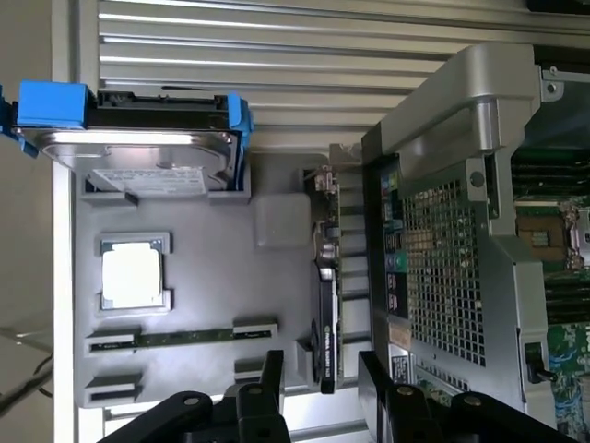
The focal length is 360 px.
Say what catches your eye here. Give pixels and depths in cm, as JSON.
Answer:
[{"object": "open computer case", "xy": [461, 240], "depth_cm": 22.3}, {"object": "grey tray", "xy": [204, 222], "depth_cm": 31.4}]

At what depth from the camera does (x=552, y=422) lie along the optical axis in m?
0.18

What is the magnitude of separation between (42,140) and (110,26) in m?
0.21

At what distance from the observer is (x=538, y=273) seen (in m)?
0.18

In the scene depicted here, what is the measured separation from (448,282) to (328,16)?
284 millimetres

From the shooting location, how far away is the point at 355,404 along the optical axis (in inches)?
12.89

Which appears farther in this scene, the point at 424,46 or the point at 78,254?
the point at 424,46

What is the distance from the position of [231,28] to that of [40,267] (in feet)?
3.44

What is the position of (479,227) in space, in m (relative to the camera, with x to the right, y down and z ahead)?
(0.105, 0.001, 0.205)

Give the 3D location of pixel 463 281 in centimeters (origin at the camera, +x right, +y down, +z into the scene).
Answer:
(10.4, 3.4, 22.2)

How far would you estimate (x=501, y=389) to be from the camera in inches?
7.49

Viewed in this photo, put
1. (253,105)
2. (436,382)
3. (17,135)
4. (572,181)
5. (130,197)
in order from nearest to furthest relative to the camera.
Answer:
(17,135) → (436,382) → (130,197) → (253,105) → (572,181)

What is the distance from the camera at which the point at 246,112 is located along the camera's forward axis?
177mm

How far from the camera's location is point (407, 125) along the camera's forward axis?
0.26m

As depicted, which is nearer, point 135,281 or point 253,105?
point 135,281

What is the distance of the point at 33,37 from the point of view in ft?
3.37

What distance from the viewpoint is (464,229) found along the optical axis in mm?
219

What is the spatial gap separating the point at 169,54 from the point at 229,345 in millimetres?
263
